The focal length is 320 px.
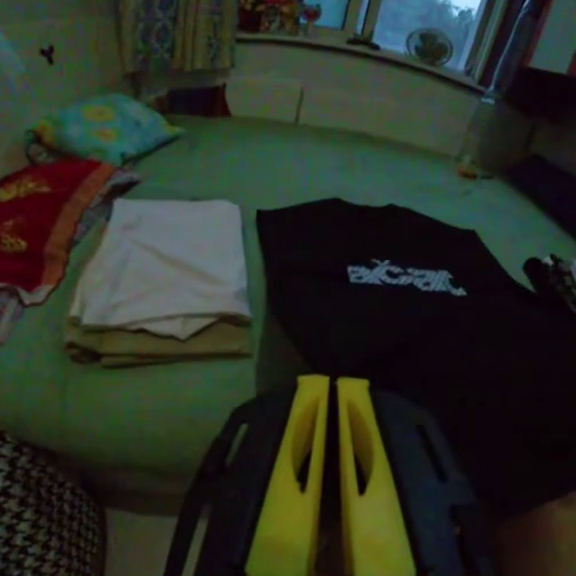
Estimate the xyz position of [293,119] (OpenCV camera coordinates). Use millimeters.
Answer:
(10, -1683, 3106)

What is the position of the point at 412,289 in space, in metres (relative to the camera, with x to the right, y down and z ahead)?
(0.430, -0.012, 1.087)

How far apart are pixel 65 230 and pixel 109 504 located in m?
1.194

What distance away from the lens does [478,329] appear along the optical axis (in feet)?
3.200

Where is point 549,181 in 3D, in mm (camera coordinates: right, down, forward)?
(2317, -1218, 2412)

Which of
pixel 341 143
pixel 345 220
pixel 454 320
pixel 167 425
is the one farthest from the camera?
pixel 341 143

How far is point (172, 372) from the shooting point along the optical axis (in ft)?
2.533

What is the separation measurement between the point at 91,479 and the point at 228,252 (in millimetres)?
1007

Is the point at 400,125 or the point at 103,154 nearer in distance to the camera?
the point at 103,154

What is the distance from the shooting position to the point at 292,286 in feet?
3.362

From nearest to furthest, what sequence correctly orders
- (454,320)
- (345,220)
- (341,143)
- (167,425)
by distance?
(167,425)
(454,320)
(345,220)
(341,143)

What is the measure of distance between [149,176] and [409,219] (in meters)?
1.384

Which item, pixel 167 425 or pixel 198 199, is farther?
pixel 198 199

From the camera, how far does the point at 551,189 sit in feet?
7.701

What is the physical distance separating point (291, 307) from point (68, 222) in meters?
1.007

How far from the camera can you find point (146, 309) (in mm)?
809

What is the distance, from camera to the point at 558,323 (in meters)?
0.991

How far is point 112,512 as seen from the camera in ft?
3.708

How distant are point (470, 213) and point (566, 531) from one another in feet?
6.146

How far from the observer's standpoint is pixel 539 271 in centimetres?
119.3

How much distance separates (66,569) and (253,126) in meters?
3.119

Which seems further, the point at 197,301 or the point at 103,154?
the point at 103,154

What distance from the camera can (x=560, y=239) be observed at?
2.006 m
